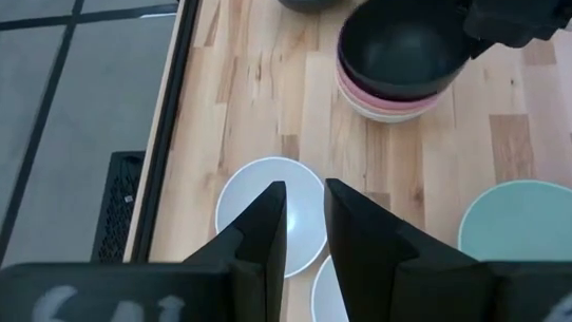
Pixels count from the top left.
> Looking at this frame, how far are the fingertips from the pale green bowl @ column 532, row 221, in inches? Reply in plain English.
The gap from the gripper tips to the pale green bowl @ column 532, row 221 is around 15.7 inches.
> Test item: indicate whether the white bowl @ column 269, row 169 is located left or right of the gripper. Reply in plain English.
To bring the tool in line with the white bowl @ column 269, row 169, nudge it left.
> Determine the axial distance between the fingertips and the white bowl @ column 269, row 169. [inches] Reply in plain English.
The forward offset of the white bowl @ column 269, row 169 from the gripper's fingertips along the tool axis is 12.8 inches.
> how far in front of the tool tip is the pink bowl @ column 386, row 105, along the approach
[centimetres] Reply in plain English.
Only counting the approach direction, the pink bowl @ column 386, row 105 is forward of the fingertip plane by 29.0 centimetres.
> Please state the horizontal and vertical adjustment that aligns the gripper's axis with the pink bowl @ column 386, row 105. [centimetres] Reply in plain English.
The in-plane displacement from the gripper axis to the pink bowl @ column 386, row 105 amounts to 12.3 centimetres to the right and 4.7 centimetres down.
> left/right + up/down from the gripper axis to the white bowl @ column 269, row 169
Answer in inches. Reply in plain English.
The sideways and vertical offset from the gripper's axis to the white bowl @ column 269, row 169 is 0.5 inches to the left and 5.8 inches down.
